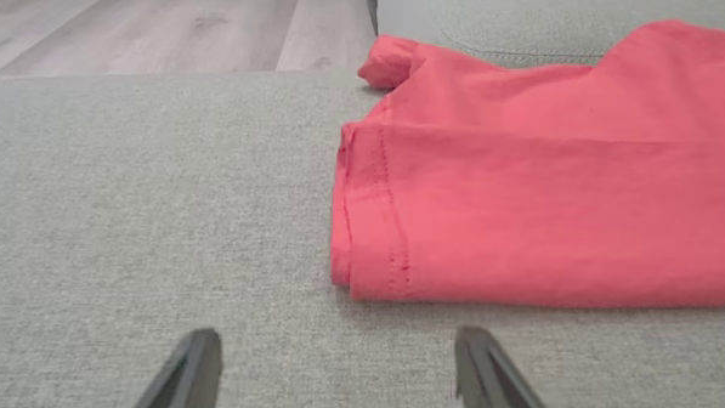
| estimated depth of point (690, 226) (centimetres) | 21.1 |
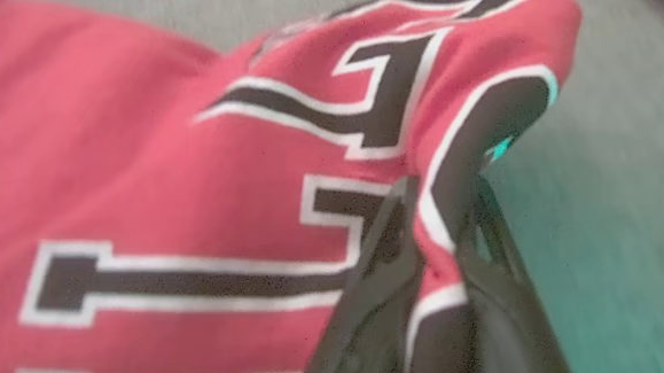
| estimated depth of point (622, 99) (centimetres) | 14.2 |
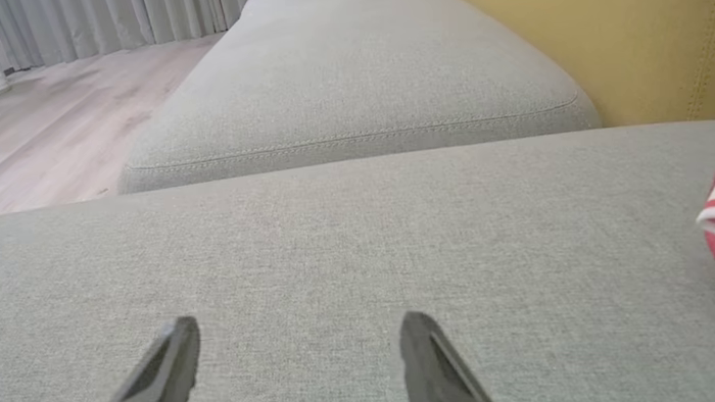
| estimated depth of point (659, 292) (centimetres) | 21.7 |
